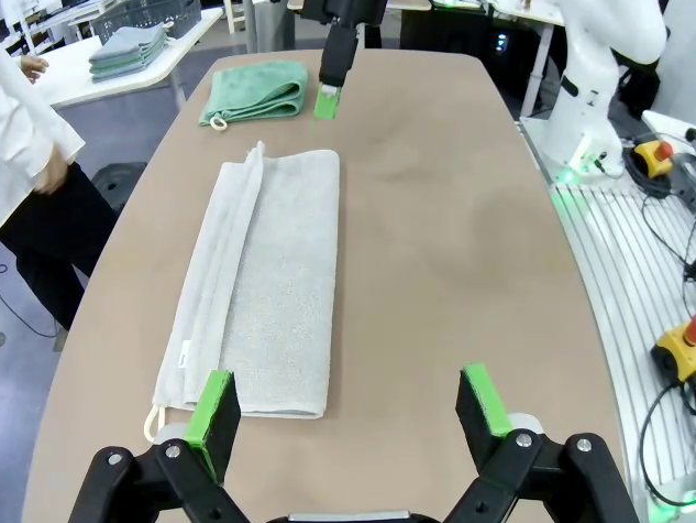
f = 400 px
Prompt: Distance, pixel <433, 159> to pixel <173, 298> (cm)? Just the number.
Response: 39.2

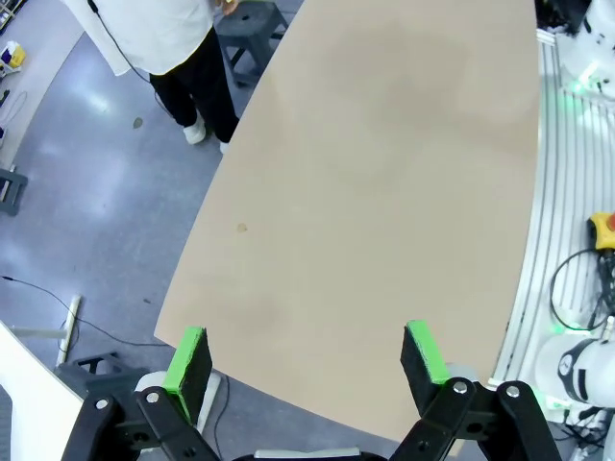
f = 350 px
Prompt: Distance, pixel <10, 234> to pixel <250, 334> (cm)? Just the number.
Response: 268.0

